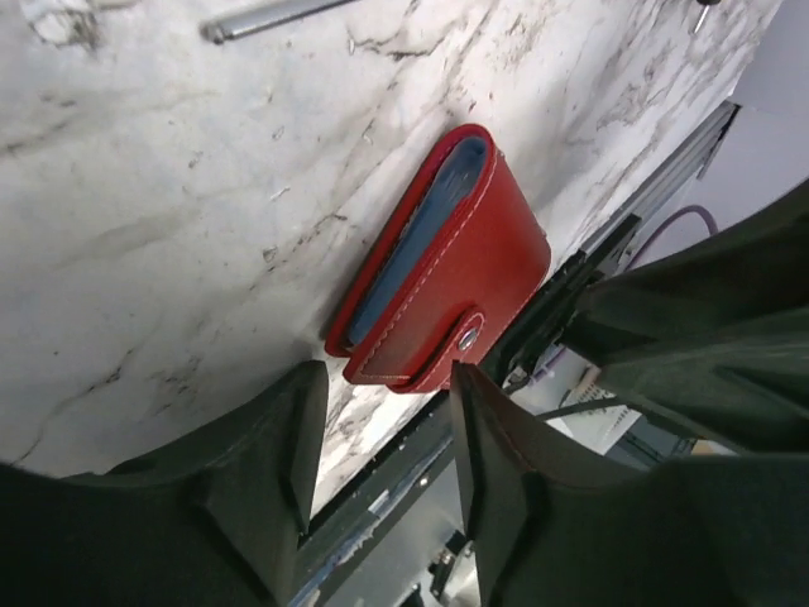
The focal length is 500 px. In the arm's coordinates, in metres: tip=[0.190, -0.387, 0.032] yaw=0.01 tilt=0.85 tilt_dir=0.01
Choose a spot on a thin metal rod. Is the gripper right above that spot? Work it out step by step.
Thin metal rod: at (250, 19)
Spot straight below the gripper: (386, 372)
Offset right in the picture: about -0.010 m
Offset up in the picture: about 0.097 m
Picture right, in the arm's axes = (cos(yaw), sin(yaw)) = (cos(0.01), sin(0.01)) = (1.000, 0.010)
Picture up, in the arm's axes = (-sin(yaw), cos(yaw)) = (-0.010, 1.000)
Move = offset right * picture right + offset up * picture up = -0.010 * (1.000, 0.010) + 0.097 * (-0.010, 1.000) = (-0.011, 0.097) m
Target = tip + move = (0.190, -0.387) + (-0.011, 0.097) = (0.179, -0.290) m
Length of the move = sqrt((-0.011)^2 + 0.097^2) = 0.098 m
Lined up (within 0.02 m)? 0.098 >= 0.02, so no
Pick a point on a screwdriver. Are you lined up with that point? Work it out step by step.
Screwdriver: at (700, 19)
Spot straight below the gripper: (386, 372)
Offset right in the picture: about 0.259 m
Offset up in the picture: about 0.026 m
Picture right, in the arm's axes = (cos(yaw), sin(yaw)) = (cos(0.01), sin(0.01)) = (1.000, 0.010)
Picture up, in the arm's axes = (-sin(yaw), cos(yaw)) = (-0.010, 1.000)
Move = offset right * picture right + offset up * picture up = 0.259 * (1.000, 0.010) + 0.026 * (-0.010, 1.000) = (0.259, 0.029) m
Target = tip + move = (0.190, -0.387) + (0.259, 0.029) = (0.449, -0.358) m
Length of the move = sqrt(0.259^2 + 0.029^2) = 0.261 m
Lined up (within 0.02 m)? 0.261 >= 0.02, so no
